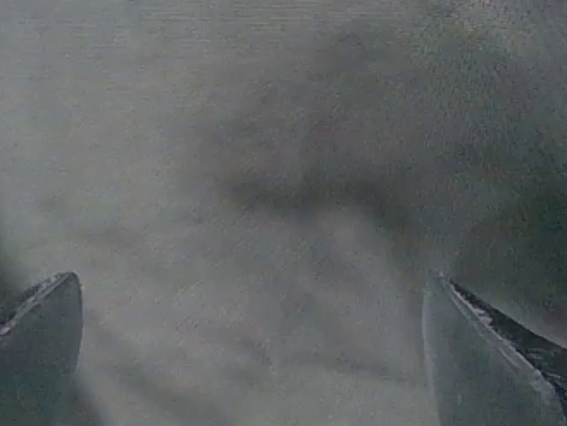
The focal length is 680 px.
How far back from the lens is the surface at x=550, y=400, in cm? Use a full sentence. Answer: Measured from the camera, the surface at x=550, y=400 is 8.2 centimetres away.
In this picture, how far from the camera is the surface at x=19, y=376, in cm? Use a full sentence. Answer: The estimated depth of the surface at x=19, y=376 from the camera is 11.5 centimetres.
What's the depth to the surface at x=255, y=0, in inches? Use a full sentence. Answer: The depth of the surface at x=255, y=0 is 5.9 inches.
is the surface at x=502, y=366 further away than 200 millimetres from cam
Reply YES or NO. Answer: NO
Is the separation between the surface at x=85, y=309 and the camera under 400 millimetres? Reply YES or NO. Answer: YES
